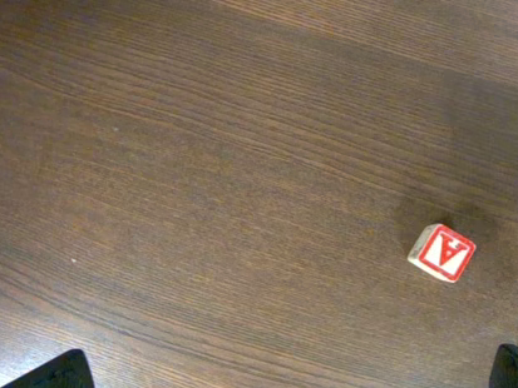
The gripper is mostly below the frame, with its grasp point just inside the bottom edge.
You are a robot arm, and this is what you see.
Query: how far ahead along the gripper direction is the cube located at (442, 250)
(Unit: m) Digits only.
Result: 0.166
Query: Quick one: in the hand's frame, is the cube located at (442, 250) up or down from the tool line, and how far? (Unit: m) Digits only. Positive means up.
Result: -0.062
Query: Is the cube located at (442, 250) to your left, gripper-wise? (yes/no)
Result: no
